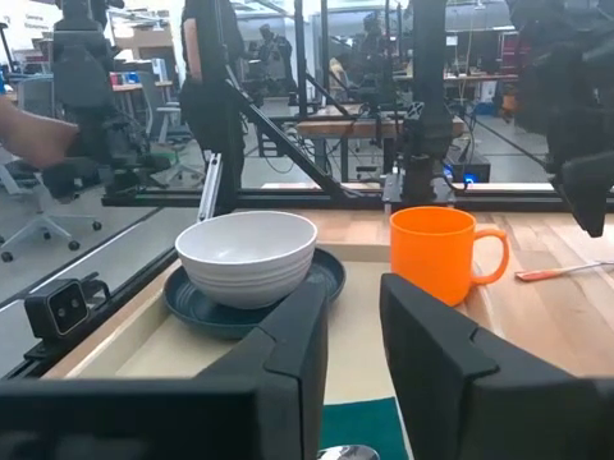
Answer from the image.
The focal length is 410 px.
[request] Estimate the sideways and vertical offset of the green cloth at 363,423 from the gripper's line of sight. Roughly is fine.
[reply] Correction is 2 cm to the right and 18 cm down.
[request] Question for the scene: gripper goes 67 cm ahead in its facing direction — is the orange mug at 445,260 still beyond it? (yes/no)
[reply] No.
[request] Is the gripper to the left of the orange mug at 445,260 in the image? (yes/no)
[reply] Yes.
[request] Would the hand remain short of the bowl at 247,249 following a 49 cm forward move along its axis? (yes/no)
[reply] No.
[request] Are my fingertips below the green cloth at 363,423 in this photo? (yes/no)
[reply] No.
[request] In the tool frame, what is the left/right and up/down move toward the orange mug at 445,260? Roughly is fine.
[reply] To line the gripper up with the orange mug at 445,260 in its own frame, it should move 11 cm to the right and 12 cm down.
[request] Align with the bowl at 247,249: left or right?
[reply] Should be left.
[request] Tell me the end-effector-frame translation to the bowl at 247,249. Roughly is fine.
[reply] In the gripper's own frame, the offset from the fingertips to the bowl at 247,249 is 10 cm to the left, 15 cm down and 37 cm forward.
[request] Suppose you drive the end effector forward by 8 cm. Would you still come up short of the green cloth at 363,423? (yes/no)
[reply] Yes.
